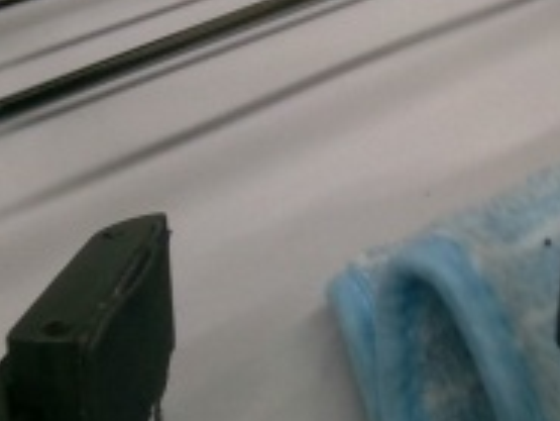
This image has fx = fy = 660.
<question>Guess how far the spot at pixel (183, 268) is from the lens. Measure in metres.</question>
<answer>0.147 m</answer>
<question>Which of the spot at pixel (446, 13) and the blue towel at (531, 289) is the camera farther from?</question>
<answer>The spot at pixel (446, 13)</answer>
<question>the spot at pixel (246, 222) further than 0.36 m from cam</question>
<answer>Nope</answer>
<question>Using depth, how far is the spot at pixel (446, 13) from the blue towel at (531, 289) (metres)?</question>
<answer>0.110 m</answer>
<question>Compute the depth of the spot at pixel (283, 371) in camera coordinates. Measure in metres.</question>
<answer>0.138 m</answer>
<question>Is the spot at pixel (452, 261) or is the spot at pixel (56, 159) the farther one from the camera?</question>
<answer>The spot at pixel (56, 159)</answer>
